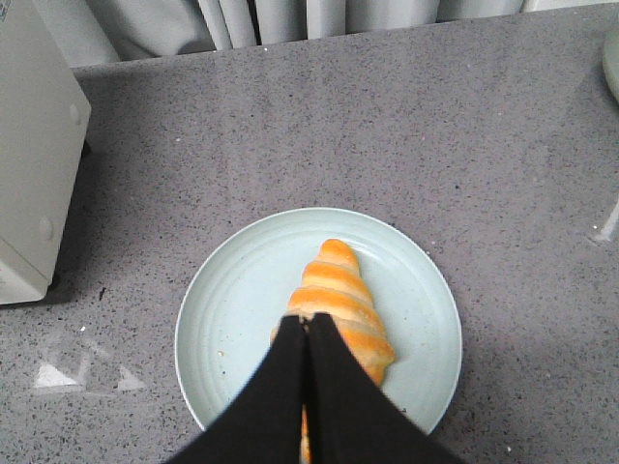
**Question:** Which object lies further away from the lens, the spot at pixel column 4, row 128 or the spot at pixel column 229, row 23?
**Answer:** The spot at pixel column 229, row 23

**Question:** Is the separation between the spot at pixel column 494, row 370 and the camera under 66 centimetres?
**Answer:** Yep

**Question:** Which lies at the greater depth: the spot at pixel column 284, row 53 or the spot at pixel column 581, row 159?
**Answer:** The spot at pixel column 284, row 53

